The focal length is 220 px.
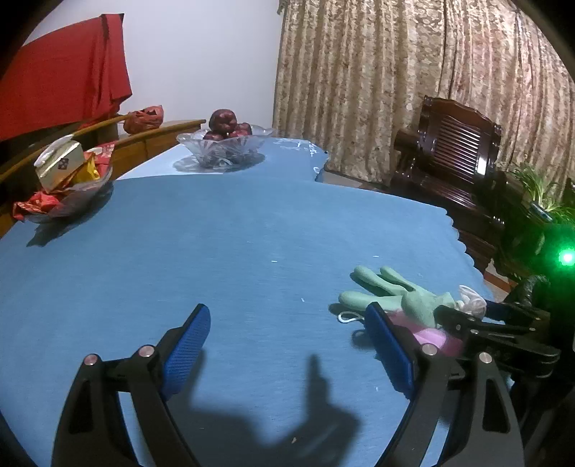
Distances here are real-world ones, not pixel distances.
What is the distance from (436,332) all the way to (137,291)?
0.293 meters

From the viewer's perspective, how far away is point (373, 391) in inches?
5.31

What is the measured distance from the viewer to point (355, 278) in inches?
9.33

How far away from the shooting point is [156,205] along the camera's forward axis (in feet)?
1.116

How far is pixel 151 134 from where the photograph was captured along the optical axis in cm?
90.8

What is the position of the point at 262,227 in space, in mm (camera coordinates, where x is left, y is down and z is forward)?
(34, -24, 306)

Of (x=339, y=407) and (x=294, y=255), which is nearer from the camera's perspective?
(x=339, y=407)

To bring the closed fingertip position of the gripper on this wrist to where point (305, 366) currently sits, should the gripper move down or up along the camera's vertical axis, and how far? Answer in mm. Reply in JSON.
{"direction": "down", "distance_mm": 62}

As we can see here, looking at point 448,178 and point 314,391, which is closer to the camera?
point 314,391

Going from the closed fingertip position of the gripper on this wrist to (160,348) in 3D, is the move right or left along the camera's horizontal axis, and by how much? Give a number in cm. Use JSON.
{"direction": "left", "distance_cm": 5.1}

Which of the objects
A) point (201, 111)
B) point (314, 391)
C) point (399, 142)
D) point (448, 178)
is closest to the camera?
point (314, 391)

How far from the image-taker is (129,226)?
0.952 feet

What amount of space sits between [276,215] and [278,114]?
90.29 inches

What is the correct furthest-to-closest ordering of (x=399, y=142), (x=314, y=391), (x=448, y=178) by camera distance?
1. (x=448, y=178)
2. (x=399, y=142)
3. (x=314, y=391)

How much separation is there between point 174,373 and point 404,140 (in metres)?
1.285

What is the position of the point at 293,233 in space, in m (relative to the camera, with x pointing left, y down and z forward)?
(-0.008, -0.015, 0.298)

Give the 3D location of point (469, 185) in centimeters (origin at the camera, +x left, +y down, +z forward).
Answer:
(-134.8, -43.7, 117.1)

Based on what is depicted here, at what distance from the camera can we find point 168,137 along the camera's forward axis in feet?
3.300

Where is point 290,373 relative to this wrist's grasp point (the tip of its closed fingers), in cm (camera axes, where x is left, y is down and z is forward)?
(-0.2, 6.5, 1.9)

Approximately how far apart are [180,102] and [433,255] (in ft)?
5.928

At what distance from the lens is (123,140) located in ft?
2.584

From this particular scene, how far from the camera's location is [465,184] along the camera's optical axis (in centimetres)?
119.2

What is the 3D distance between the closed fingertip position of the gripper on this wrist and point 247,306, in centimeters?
8.2

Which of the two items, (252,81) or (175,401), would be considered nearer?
(175,401)

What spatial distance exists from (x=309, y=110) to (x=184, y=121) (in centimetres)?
129.9

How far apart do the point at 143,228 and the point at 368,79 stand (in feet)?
6.939

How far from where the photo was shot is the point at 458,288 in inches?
8.88
